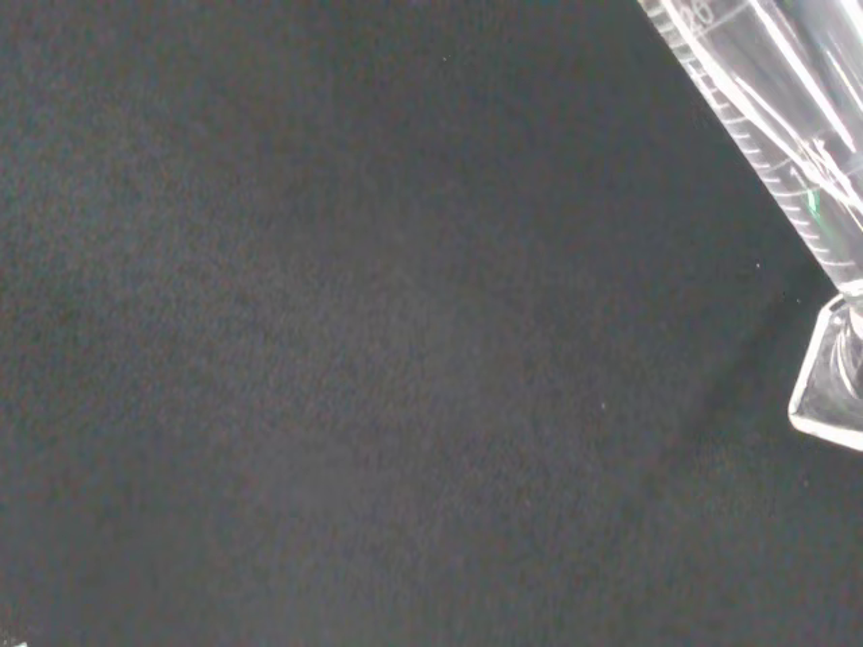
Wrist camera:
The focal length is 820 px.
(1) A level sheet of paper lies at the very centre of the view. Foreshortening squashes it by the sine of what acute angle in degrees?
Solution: About 80°
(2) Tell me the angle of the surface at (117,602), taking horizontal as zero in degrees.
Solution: About 0°
